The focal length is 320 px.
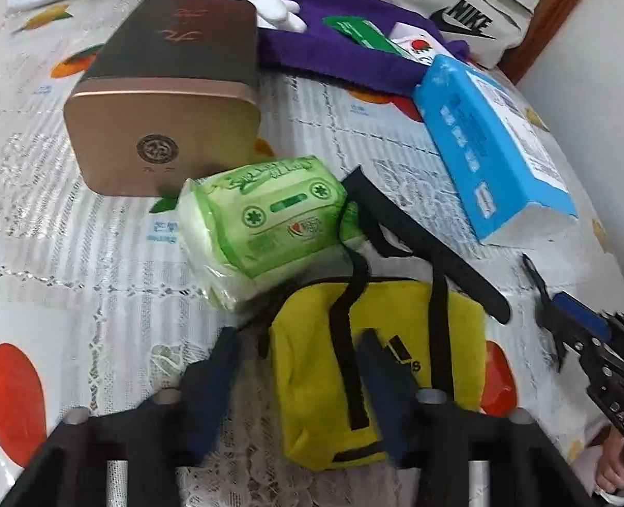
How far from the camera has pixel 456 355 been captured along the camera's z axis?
12.8cm

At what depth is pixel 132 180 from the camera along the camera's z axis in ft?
0.413

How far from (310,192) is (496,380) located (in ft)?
0.497

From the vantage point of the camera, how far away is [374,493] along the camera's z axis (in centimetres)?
10.7

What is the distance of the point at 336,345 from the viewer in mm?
112

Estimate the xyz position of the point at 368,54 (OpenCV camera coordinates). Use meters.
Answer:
(0.045, -0.152, 0.207)

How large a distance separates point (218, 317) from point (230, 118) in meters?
0.079

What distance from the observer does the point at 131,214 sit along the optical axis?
0.131 m

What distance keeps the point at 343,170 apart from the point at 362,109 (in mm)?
76

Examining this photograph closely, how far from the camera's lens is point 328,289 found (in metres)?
0.119

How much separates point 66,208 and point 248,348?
111 mm

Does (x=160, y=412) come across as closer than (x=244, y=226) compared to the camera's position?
Yes

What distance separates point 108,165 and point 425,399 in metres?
0.147

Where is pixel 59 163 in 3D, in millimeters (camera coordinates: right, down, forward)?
(-137, -50, 128)

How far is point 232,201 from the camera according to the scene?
12.0cm

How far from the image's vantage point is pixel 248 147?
12.5 cm

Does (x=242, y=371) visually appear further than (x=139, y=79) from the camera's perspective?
Yes

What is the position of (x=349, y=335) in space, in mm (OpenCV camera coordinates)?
(14, 31, 118)

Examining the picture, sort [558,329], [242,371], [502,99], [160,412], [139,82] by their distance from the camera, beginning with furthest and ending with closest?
[502,99]
[558,329]
[242,371]
[139,82]
[160,412]

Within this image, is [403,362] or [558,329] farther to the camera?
[558,329]

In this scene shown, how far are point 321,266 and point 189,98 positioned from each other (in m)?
0.083

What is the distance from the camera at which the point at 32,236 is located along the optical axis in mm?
107

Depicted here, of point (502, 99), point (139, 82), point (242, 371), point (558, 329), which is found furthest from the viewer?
point (502, 99)
